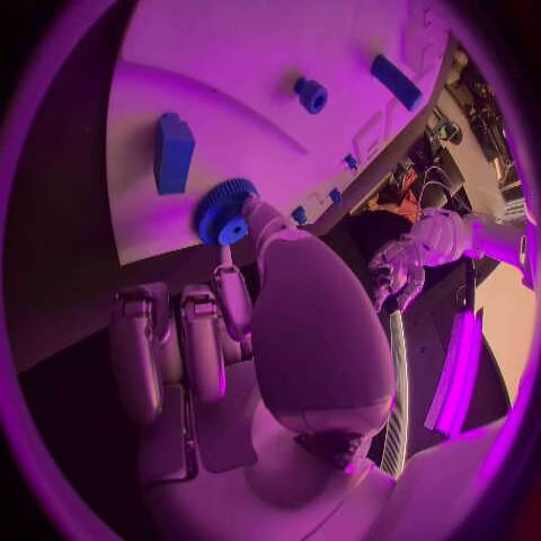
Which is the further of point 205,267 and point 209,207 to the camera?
point 205,267

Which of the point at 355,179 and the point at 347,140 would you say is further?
the point at 355,179

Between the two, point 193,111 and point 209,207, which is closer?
point 193,111

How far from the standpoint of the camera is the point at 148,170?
0.196 ft

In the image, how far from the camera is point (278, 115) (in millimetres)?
73

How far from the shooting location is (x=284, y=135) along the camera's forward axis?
0.096m

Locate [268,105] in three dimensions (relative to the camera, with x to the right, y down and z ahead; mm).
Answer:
(1, -72, 65)

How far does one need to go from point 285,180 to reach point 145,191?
0.425 feet

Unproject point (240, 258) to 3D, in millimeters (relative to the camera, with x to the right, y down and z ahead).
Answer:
(-49, -17, 284)

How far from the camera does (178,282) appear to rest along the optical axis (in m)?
0.195

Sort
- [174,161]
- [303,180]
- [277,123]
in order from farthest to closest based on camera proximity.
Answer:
1. [303,180]
2. [277,123]
3. [174,161]

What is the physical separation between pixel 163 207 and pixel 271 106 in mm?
84

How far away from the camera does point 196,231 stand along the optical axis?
13.1 cm

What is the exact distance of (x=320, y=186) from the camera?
0.720 feet

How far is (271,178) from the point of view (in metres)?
0.134

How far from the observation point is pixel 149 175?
6.2cm

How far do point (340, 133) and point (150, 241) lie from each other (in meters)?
0.199

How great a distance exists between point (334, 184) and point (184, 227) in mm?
250

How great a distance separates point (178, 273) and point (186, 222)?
0.087 metres

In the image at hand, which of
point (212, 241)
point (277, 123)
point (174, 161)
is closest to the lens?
point (174, 161)

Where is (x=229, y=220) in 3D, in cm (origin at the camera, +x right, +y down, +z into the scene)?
(-2.9, -3.1, 11.5)

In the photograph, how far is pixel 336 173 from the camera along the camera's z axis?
209mm

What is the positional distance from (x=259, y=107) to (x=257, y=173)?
0.175ft
